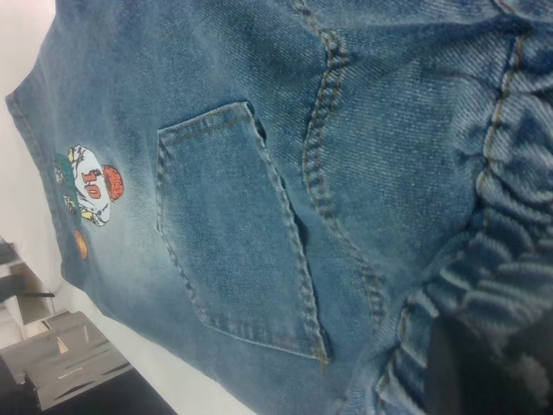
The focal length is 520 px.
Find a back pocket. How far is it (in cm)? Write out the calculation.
Location: (227, 228)
Edges: (190, 119), (269, 345)
Size in pixels = sqrt((269 - 190)^2 + (345 - 119)^2) = 239 px
Physical size ≈ 12.2 cm
Distance from the camera = focal length * physical size / size in pixels = 520 * 12.2 / 239 = 26.5 cm
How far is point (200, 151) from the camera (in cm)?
26.8
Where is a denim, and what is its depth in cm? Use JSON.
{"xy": [323, 170], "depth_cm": 18.6}
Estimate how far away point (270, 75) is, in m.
0.207
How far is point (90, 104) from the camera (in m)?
0.357
